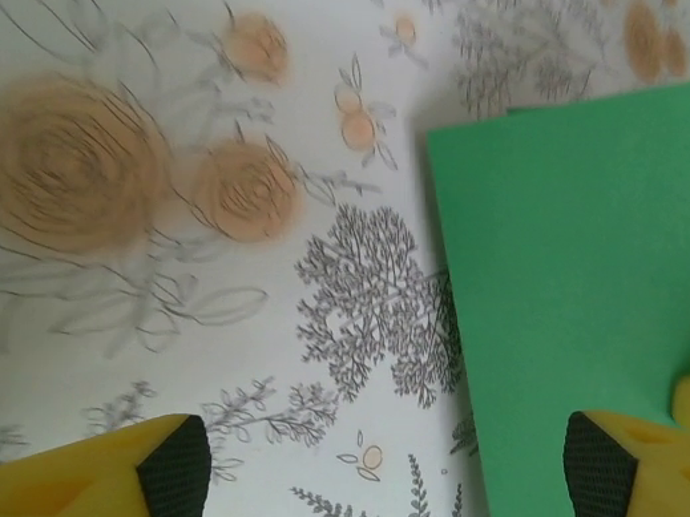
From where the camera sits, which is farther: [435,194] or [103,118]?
[435,194]

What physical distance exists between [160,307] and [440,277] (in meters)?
0.095

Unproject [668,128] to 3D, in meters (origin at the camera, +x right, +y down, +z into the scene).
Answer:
(0.101, -0.041, 0.154)

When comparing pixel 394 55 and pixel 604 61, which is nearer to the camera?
pixel 394 55

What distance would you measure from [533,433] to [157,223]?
132mm

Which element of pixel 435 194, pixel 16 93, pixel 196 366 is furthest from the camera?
pixel 435 194

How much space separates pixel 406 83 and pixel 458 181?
40 mm

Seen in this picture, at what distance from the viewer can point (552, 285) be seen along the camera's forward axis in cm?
16.2

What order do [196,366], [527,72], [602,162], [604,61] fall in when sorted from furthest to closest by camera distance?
[604,61]
[527,72]
[602,162]
[196,366]

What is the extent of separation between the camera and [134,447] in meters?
0.079

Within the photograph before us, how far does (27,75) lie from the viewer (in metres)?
0.113

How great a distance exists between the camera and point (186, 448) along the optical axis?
0.087 metres

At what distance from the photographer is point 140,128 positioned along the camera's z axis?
0.125 m

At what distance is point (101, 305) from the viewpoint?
4.75 inches

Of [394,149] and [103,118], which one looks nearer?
[103,118]

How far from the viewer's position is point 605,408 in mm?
166

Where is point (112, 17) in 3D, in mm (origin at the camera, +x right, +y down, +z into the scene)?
(-54, -56, 122)

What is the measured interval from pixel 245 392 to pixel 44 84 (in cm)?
8.7

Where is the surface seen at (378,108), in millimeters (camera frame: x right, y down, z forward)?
(11, -49, 166)

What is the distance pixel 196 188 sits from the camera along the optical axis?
0.436ft

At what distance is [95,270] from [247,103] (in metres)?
0.058

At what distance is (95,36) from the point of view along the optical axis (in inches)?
4.72

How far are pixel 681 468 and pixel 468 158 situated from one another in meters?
0.112
